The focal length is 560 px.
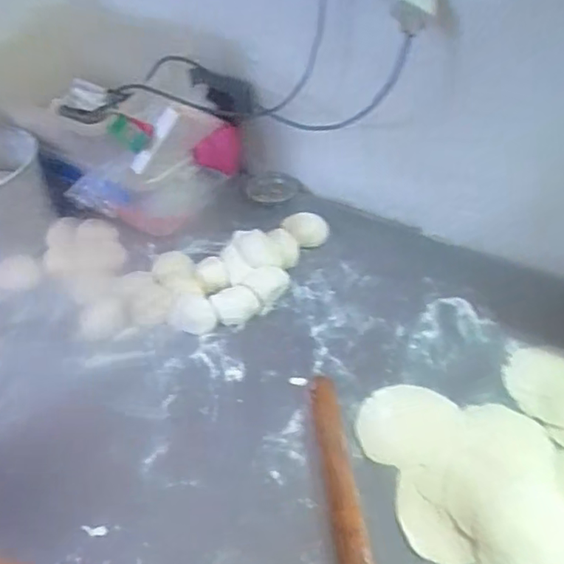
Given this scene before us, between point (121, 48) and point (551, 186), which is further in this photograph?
point (121, 48)

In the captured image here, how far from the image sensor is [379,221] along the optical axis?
2.946 ft

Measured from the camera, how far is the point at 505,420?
63.1cm

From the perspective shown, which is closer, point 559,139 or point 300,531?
point 300,531

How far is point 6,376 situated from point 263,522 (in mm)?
395

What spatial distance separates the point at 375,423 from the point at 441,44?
447 mm

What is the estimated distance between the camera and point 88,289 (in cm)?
81.8

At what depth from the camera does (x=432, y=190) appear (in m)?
0.843

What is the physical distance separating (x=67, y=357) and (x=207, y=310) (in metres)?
0.193

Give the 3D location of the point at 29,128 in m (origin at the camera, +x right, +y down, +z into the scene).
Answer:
(-0.394, -0.238, 0.892)

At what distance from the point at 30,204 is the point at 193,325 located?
1.123 ft

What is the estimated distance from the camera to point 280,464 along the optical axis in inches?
24.37

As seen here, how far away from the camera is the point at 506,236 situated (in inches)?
31.71

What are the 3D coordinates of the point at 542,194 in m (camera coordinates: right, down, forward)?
(0.344, -0.115, 0.742)

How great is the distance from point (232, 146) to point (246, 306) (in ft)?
0.917

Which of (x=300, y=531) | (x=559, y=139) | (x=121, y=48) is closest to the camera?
(x=300, y=531)

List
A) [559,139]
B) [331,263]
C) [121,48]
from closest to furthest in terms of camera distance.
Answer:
[559,139]
[331,263]
[121,48]

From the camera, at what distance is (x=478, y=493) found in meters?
0.565

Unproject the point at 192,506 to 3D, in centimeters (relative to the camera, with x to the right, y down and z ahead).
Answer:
(-9.4, 23.6, 58.8)

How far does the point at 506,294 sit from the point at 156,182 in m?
0.518

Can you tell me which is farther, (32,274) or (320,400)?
(32,274)

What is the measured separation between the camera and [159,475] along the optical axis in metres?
0.615

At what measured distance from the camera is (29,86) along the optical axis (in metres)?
1.275
